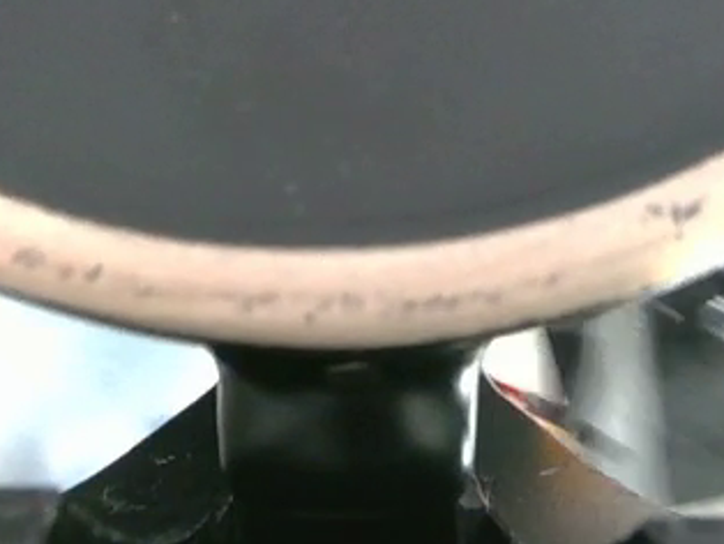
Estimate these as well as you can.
<question>Measure how far the spot at pixel (397, 482) and the spot at pixel (227, 233) are from each other. Measure in centimetres. Round it. Don't use digits.</question>
<answer>four centimetres</answer>
<question>how far away is the spot at pixel (353, 503) from the camera in this shot
Measure in centimetres. Round it. Don't use digits.</question>
<answer>nine centimetres</answer>
<question>How far into the scene is the spot at pixel (337, 220), counting from the camera in centimetres? Round it. Don't use digits.</question>
<answer>seven centimetres</answer>
<question>Let me know the depth of the spot at pixel (190, 169). Measure in centimetres. Round it. Don't use digits.</question>
<answer>seven centimetres</answer>
<question>what is distance of the spot at pixel (74, 187) to the camera
Measure in centimetres. Round it. Don't use digits.</question>
<answer>seven centimetres</answer>
<question>Does the spot at pixel (227, 233) lie farther from the camera than the spot at pixel (397, 482)?</question>
<answer>nope</answer>
<question>From the camera, how far is the spot at pixel (720, 12) in centimetres? Round it. Don't use digits.</question>
<answer>six centimetres</answer>
